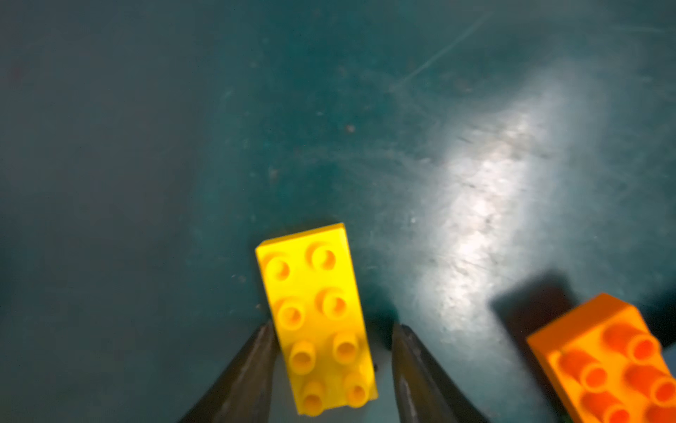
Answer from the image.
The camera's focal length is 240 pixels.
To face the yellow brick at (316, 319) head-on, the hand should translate 0.3 in to the left and 0.7 in up.
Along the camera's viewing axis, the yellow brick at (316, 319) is 3.3 in out.
